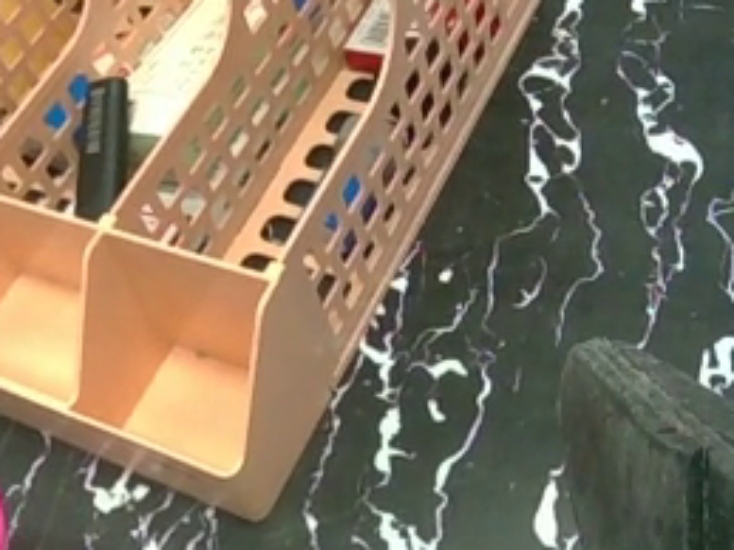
<question>So how far away from us is the point at <301, 352> in this picture (mm)?</question>
<answer>440</answer>
<question>What depth would a depth sensor at the camera report for the point at <537, 157> (mm)?</question>
<answer>531</answer>
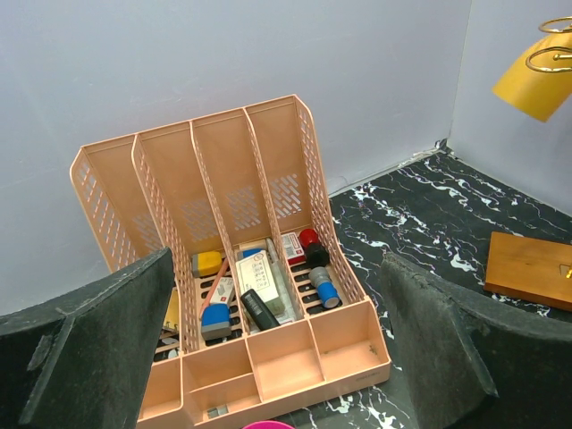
<question>So how far away from us is the point at <323, 319> in this picture (mm)?</question>
<answer>437</answer>
<question>What depth would a depth sensor at the camera report for the point at <202, 38> (mm)?</question>
<answer>546</answer>
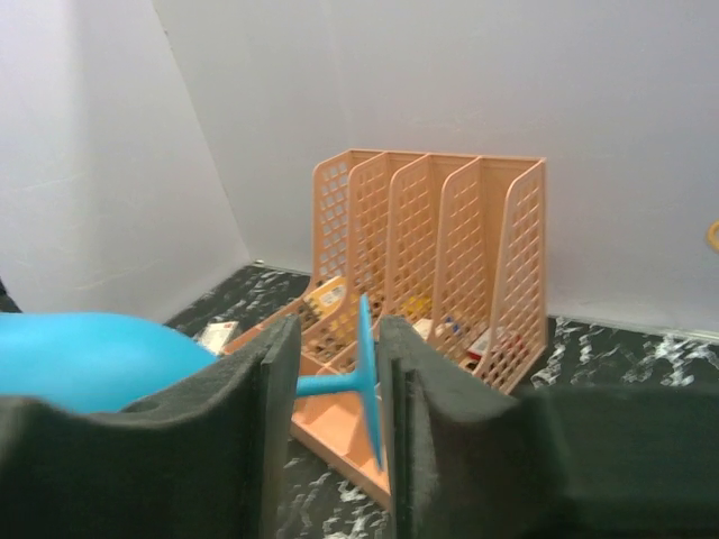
<question>So how far away from us is the point at <53, 349> in this picture (mm)?</question>
<answer>159</answer>
<question>What depth would a depth sensor at the camera report for the point at <410, 440> (mm)?</question>
<answer>86</answer>
